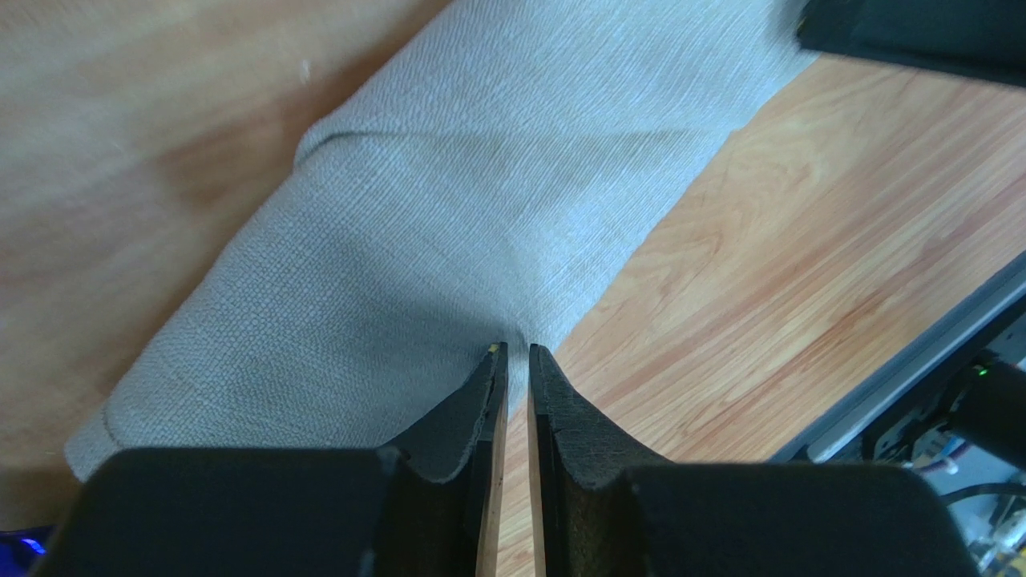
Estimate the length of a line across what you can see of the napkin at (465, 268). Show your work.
Real size ≈ 9.3 cm
Opposite edges: (307, 133), (557, 346)
Apparent size = √((557 - 307)² + (346 - 133)²) = 328 px
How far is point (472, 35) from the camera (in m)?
0.119
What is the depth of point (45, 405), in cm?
11.5
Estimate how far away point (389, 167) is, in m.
0.120
